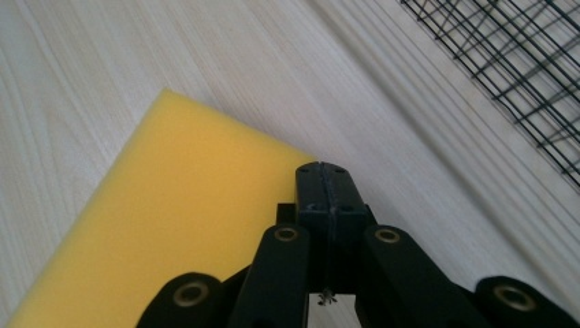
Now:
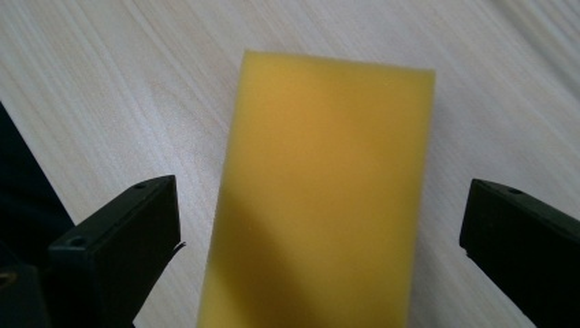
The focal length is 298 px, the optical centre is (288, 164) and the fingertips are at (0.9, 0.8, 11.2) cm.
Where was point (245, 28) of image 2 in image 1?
[140, 69]
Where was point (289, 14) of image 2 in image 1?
[179, 59]
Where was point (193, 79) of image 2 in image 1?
[87, 113]
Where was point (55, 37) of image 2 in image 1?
out of view
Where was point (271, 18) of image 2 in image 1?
[163, 62]
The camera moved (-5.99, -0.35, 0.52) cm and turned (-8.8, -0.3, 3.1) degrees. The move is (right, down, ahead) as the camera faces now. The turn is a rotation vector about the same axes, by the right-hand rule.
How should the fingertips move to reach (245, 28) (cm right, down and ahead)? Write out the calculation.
In image 1: (140, 69)
Lens distortion: small
With the camera's turn undone = (140, 69) rotated by (8.8, 0.3, -3.1) degrees = (126, 25)
Parallax in x = 126 - 245 = -119 px
Pixels from centre = 126 - 288 = -162 px
Depth = (focal length * move right - pixels from centre * move ahead) / parallax = (298 * (-5.99) - (-162) * 0.52) / (-119) = (-1785.02 - (-84.24)) / (-119) = -1700.78 / (-119) = 14.3 cm
Right of the camera = (x - centre x) * depth / focal length = (245 - 288) * 14.3 / 298 = -2.1 cm
Down from the camera = (y - centre y) * depth / focal length = (28 - 164) * 14.3 / 298 = -6.5 cm
From the fingertips = (right, down, depth) - fingertips = (-2.1, -6.5, 14.3) - (0.9, 0.8, 11.2) = (-3.0, -7.3, 3.1) cm
Between the fingers? no
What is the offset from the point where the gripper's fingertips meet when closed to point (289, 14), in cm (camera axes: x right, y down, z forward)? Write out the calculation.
In image 1: (179, 59)
Lens distortion: small
With the camera's turn undone = (179, 59) rotated by (8.8, 0.3, -3.1) degrees = (166, 11)
Parallax in x = 166 - 289 = -123 px
Pixels from centre = 166 - 288 = -122 px
Depth = (focal length * move right - pixels from centre * move ahead) / parallax = (298 * (-5.99) - (-122) * 0.52) / (-123) = (-1785.02 - (-63.44)) / (-123) = -1721.58 / (-123) = 14.0 cm
Right of the camera = (x - centre x) * depth / focal length = (289 - 288) * 14.0 / 298 = 0.0 cm
Down from the camera = (y - centre y) * depth / focal length = (14 - 164) * 14.0 / 298 = -7.0 cm
From the fingertips = (right, down, depth) - fingertips = (0.0, -7.0, 14.0) - (0.9, 0.8, 11.2) = (-0.9, -7.8, 2.8) cm
Between the fingers? no
